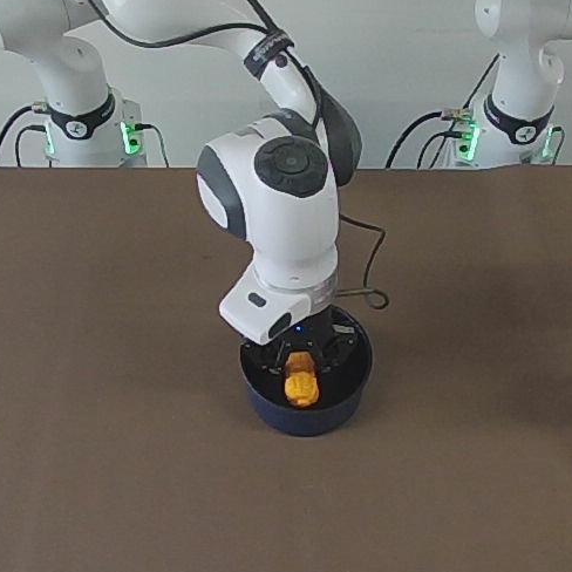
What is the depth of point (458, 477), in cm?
91.9
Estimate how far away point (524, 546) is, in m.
0.866
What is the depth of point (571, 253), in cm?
113.3
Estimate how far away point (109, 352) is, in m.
1.021
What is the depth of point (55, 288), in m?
1.084
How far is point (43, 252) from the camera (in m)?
1.128
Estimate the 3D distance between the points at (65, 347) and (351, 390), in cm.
41.0
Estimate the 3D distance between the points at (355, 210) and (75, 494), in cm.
61.9
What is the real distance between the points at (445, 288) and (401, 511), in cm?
36.4
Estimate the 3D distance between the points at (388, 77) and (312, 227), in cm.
132.7
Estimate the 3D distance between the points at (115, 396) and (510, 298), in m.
0.598
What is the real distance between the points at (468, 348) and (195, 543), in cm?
46.4
